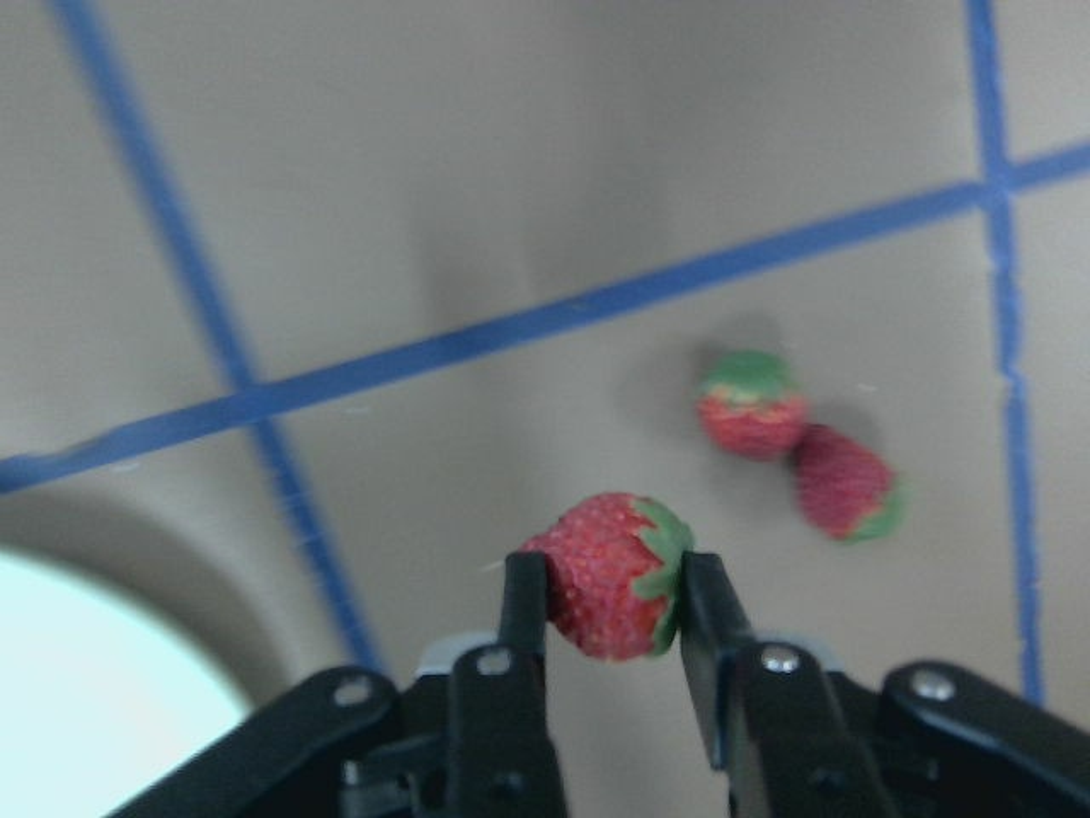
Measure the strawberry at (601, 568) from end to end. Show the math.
Real size ≈ 3.1 cm
Edges: (584, 653), (617, 493)
Apparent size = √((617 − 584)² + (653 − 493)²) = 163 px
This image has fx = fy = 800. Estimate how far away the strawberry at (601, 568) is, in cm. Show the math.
Distance = focal length × real size / apparent size = 800 × 3.1 / 163 = 15.2 cm
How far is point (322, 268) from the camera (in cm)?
21.3
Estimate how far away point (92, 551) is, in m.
0.223
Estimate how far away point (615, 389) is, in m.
0.237
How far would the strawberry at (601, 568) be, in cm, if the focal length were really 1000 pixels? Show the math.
Distance = focal length × real size / apparent size = 1000 × 3.1 / 163 = 19.0 cm
